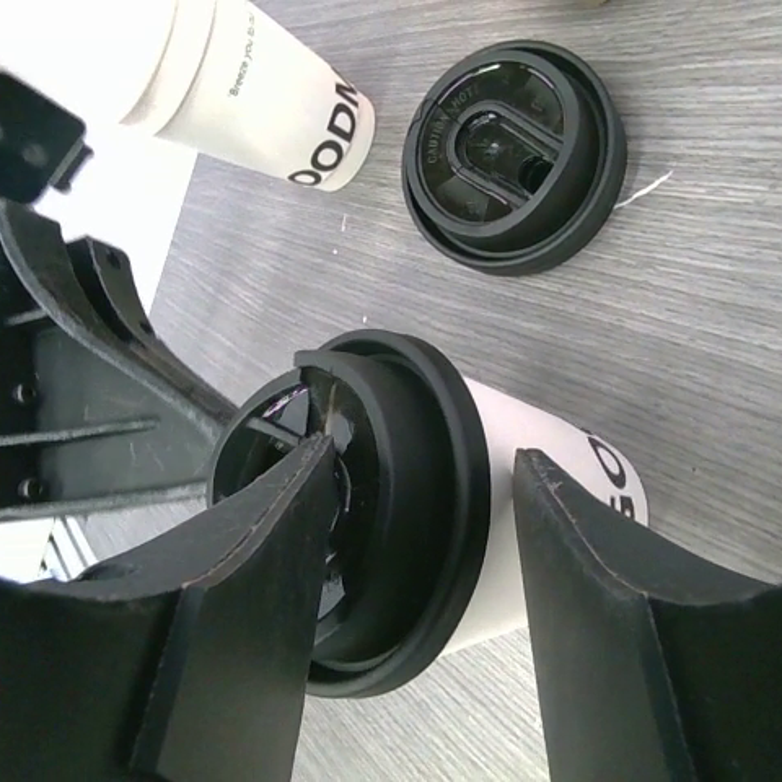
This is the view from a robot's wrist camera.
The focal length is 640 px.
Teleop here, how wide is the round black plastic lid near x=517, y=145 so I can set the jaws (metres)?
0.084

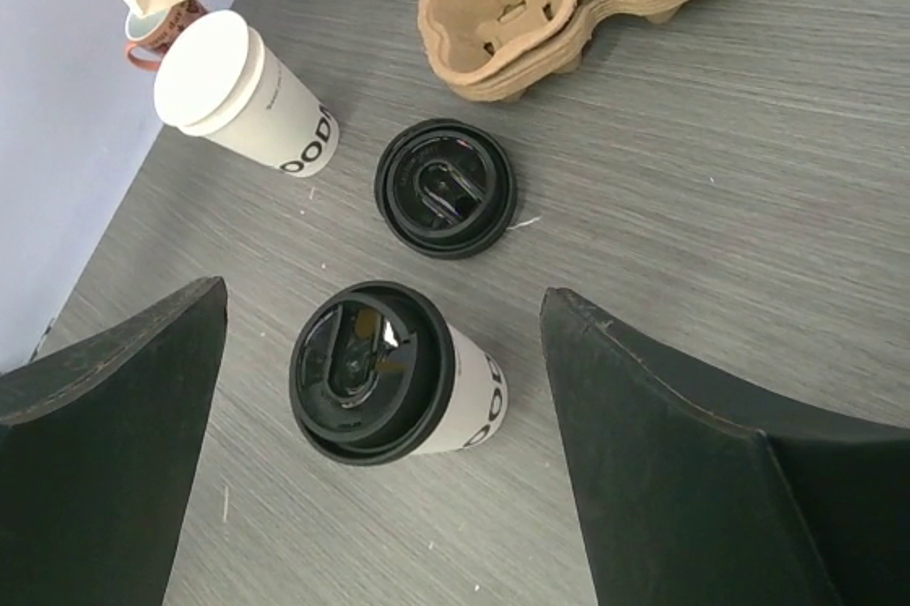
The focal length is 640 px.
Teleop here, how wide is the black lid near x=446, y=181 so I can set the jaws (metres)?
0.091

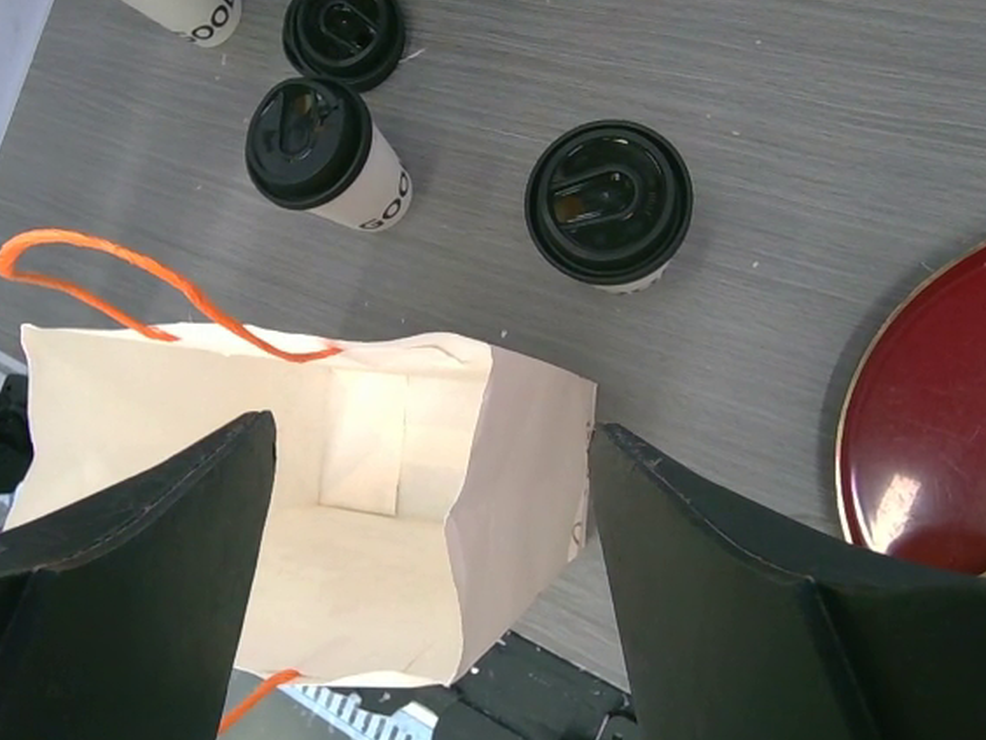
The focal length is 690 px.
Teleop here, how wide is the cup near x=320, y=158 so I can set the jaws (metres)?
0.080

